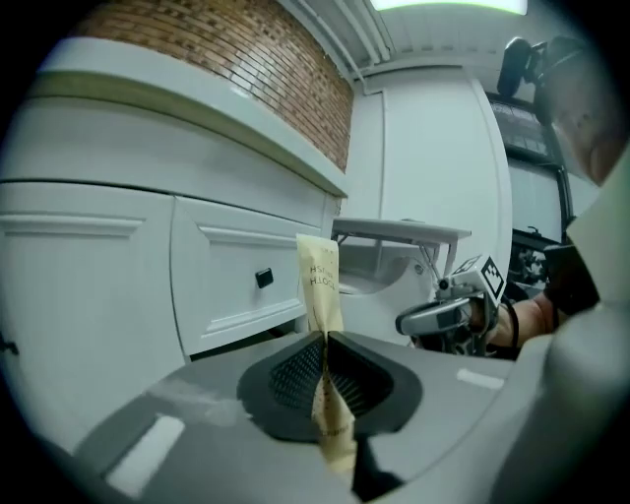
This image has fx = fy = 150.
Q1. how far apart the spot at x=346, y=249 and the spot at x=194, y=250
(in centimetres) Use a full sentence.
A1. The distance separating the spot at x=346, y=249 and the spot at x=194, y=250 is roughly 114.5 cm.

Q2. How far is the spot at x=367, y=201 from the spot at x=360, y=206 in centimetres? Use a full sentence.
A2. The vector from the spot at x=367, y=201 to the spot at x=360, y=206 has a length of 7.1 cm.

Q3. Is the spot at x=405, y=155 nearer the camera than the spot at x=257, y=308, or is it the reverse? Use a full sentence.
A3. For the spot at x=405, y=155 versus the spot at x=257, y=308, closer to the camera is the spot at x=257, y=308.

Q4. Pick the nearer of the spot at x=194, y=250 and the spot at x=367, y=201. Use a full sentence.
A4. Comparing how far the spot at x=194, y=250 and the spot at x=367, y=201 are from the camera, the nearer is the spot at x=194, y=250.

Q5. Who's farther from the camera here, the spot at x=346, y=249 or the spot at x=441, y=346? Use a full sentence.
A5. Comparing how far the spot at x=346, y=249 and the spot at x=441, y=346 are from the camera, the farther is the spot at x=346, y=249.

